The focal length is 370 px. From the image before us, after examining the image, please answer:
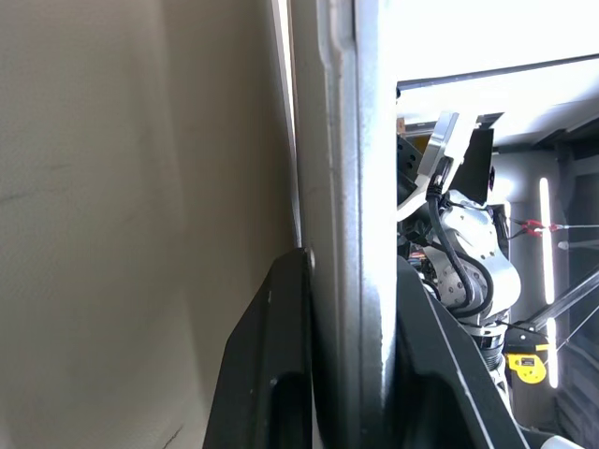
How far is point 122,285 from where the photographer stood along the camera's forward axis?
0.297ft

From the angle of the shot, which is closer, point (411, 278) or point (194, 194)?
point (411, 278)

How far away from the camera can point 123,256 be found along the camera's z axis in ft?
0.30

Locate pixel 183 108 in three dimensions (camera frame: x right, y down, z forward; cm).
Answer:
(-3.5, -3.4, 11.0)

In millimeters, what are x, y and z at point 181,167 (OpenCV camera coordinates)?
(-35, -16, 108)

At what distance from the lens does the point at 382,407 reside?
0.06 meters

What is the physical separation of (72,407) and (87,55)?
80mm

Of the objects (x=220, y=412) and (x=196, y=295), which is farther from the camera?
(x=196, y=295)

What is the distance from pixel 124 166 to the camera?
0.308 feet

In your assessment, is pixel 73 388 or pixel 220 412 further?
pixel 73 388

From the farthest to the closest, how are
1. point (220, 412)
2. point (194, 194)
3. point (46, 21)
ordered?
point (194, 194)
point (46, 21)
point (220, 412)

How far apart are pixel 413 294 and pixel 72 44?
93mm

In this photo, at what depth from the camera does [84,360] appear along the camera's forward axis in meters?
0.08

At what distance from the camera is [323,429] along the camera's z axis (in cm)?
7.0

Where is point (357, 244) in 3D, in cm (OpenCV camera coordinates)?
(0.9, 0.3, 5.8)

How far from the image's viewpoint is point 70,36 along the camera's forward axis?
83mm

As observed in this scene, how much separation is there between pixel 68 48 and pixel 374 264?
0.08m

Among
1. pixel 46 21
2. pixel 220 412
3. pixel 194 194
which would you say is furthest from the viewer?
pixel 194 194

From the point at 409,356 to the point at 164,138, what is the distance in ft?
0.28

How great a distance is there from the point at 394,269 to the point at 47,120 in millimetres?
78

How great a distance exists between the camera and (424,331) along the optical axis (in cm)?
6.5

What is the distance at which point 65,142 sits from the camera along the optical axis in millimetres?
82

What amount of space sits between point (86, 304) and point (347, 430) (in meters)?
0.06
